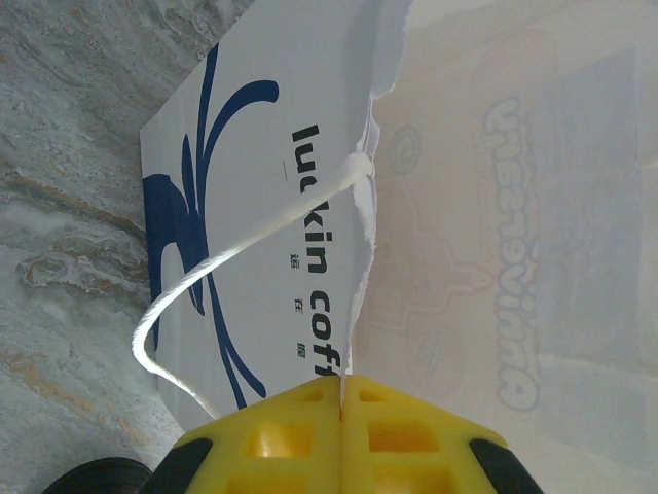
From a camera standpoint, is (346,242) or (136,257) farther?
(136,257)

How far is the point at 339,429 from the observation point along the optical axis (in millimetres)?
66

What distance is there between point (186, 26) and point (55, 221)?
0.19 m

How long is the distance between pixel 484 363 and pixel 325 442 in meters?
0.15

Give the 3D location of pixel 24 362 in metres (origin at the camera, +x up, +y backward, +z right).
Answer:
(-0.078, -0.271, -0.210)

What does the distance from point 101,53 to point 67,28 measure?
2.4 cm

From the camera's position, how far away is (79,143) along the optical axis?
0.953 feet

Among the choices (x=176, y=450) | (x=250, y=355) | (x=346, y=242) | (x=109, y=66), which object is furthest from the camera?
(x=109, y=66)

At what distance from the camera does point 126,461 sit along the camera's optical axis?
0.30 m

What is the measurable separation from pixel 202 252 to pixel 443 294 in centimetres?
12.1

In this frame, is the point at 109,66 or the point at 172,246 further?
the point at 109,66

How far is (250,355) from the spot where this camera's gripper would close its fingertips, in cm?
5.7

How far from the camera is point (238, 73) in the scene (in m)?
0.14

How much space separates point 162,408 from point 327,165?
30.2cm

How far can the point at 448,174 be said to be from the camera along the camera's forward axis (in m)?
0.20

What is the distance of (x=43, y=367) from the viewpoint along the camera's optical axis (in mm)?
277

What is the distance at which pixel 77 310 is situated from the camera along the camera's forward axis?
28.9cm

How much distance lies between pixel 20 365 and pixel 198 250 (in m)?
0.19

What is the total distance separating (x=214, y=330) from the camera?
16.8cm

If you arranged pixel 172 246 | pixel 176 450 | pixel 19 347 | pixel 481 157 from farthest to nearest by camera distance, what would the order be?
pixel 19 347 → pixel 172 246 → pixel 481 157 → pixel 176 450

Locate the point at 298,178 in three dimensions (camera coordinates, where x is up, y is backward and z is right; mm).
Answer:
(18, -108, -9)

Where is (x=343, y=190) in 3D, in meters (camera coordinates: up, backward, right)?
(0.012, -0.088, 0.002)

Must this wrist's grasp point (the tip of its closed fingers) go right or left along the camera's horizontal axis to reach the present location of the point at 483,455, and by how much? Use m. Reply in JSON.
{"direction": "right", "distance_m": 0.021}

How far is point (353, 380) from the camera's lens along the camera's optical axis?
0.09 metres

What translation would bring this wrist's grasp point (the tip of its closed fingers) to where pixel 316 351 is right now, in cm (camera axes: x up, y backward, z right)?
(0.8, -1.2, -0.6)

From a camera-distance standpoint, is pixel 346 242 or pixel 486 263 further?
pixel 486 263

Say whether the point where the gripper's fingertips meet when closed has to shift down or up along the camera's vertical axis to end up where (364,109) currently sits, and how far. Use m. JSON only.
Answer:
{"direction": "up", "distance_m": 0.063}
